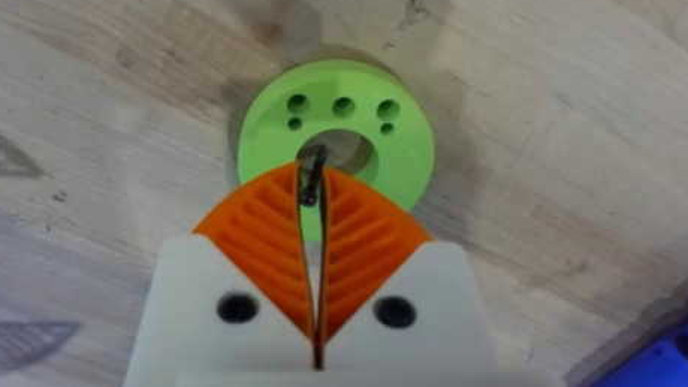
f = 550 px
distance from camera to the spot at pixel (147,205) in metres?
0.268
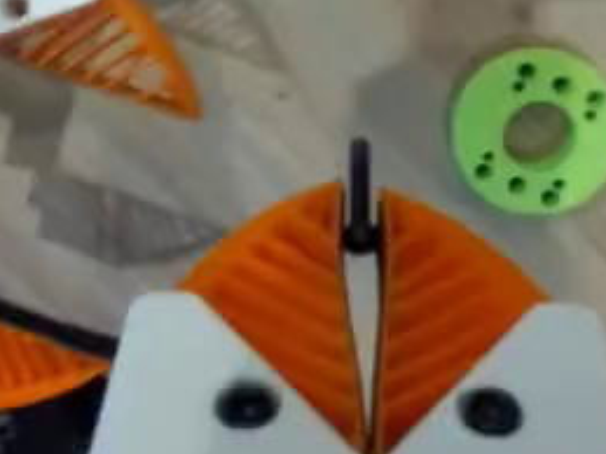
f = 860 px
distance from camera to the spot at pixel (513,249) in metres?
0.479
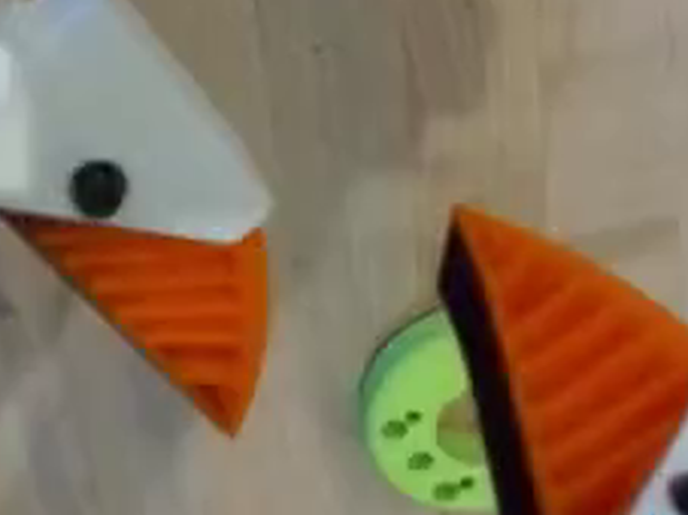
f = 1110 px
distance from camera to the spot at pixel (559,34) in metres?
0.375
